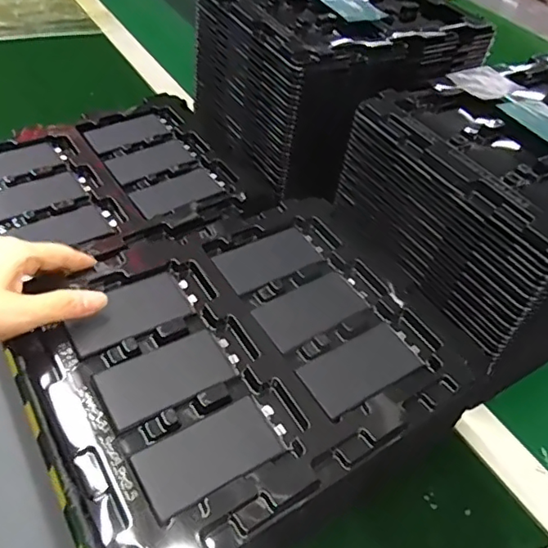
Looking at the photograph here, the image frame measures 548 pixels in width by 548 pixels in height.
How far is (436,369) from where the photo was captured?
0.377m

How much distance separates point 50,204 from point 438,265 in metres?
0.353

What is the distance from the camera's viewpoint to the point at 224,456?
32.7 cm

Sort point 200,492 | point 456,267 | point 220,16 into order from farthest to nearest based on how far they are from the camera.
1. point 220,16
2. point 456,267
3. point 200,492

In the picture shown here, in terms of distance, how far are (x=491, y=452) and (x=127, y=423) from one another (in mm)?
298

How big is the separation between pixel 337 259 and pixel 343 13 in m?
0.304

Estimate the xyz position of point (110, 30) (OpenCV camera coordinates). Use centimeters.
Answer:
(-27.6, -40.9, 91.7)

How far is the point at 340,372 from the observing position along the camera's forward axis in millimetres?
375

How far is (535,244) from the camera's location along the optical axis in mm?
362

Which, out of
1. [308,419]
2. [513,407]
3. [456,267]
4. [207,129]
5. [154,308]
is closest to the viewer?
[308,419]

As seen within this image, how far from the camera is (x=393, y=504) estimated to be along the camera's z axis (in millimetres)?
425

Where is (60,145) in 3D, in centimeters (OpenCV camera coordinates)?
(-22.4, -13.4, 57.2)

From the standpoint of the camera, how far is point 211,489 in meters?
0.312

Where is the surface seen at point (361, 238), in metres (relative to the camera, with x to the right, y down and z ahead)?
(0.083, -0.034, 0.517)

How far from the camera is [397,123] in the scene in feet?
1.462

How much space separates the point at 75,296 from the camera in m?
0.354

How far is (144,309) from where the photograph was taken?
0.386 metres

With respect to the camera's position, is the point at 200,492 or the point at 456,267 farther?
the point at 456,267

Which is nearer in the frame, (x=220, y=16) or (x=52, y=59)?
(x=220, y=16)

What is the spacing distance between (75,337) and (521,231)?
308 mm

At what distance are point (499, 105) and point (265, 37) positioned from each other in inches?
9.08

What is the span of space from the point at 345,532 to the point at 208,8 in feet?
1.772

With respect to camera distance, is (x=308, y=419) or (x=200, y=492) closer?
(x=200, y=492)
